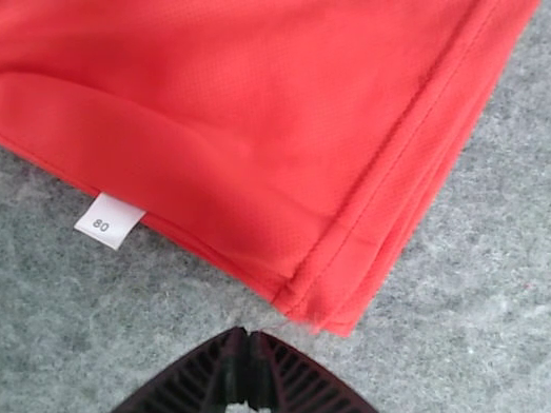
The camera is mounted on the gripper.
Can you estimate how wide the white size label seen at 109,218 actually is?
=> Approx. 0.016 m
